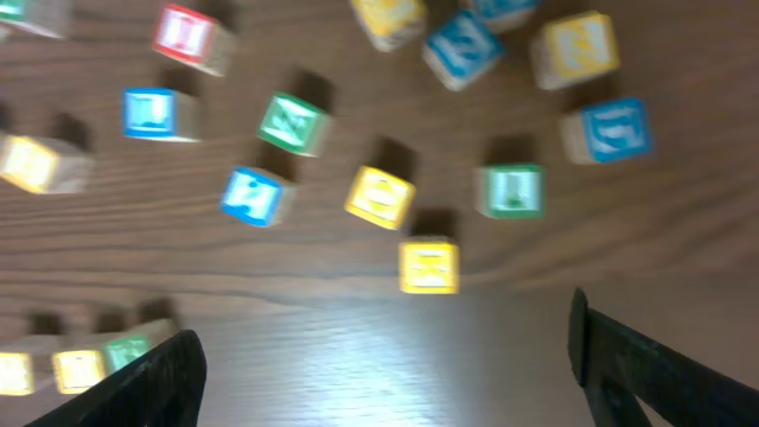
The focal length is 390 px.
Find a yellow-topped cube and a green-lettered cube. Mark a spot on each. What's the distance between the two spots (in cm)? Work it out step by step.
Yellow-topped cube: pixel (381, 196), depth ≈ 23.1 cm
Green-lettered cube: pixel (297, 122), depth ≈ 23.2 cm
Difference across the image ≈ 6.7 cm
Depth difference = 23.2 - 23.1 = 0.1 cm
Total distance = √(difference across the image² + depth difference²) = √(6.7² + 0.1²) = 6.7 cm
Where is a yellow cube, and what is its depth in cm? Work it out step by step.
Position in the image: (428, 256)
Edge pixels: (400, 267), (458, 267)
Apparent span = 458 - 400 = 58 px
Actual span ≈ 3.5 cm
Depth = focal length × actual span / apparent span = 390 × 3.5 / 58 = 23.5 cm
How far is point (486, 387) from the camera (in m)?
0.266
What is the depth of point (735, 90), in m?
0.237
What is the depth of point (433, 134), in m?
0.255
